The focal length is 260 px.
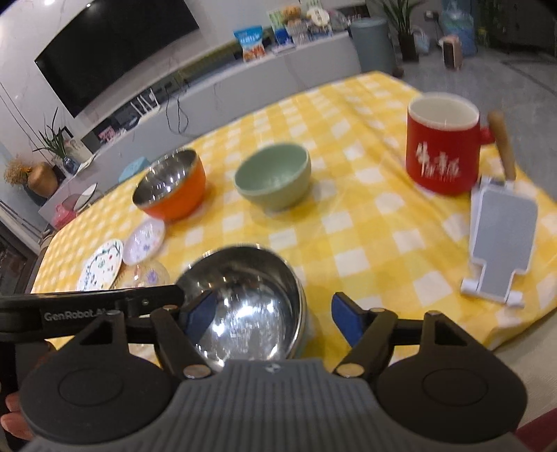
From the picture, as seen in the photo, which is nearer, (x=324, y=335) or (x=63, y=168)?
(x=324, y=335)

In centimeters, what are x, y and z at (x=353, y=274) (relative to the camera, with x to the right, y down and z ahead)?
(7.6, 4.0, 24.6)

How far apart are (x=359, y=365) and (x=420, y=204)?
0.25m

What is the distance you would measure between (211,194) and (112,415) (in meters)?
0.41

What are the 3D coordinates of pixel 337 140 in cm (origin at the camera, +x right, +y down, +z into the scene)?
(9.6, -14.7, 38.3)

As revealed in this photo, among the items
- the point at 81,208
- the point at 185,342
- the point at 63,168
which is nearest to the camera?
the point at 185,342

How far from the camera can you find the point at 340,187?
323mm

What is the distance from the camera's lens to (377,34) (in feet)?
3.58

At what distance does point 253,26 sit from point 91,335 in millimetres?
1962

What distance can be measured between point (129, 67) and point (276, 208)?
1836 millimetres

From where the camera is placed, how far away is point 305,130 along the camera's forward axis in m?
0.43

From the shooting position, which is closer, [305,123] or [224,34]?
[305,123]

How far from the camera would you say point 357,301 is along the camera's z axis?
0.23 meters

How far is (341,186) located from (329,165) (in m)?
0.05

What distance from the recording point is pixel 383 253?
0.24 metres

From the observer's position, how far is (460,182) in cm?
22.4

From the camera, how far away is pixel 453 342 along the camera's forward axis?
0.07 m

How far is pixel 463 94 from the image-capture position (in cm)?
99.6

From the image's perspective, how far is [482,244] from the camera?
17.4 centimetres

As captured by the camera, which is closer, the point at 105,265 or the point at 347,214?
the point at 347,214

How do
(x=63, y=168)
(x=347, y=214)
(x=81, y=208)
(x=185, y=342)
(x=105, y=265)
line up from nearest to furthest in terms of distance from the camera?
(x=185, y=342) → (x=347, y=214) → (x=105, y=265) → (x=81, y=208) → (x=63, y=168)

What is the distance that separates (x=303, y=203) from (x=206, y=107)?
5.094ft

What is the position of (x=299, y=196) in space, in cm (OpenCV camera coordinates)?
(2.9, -4.5, 31.2)
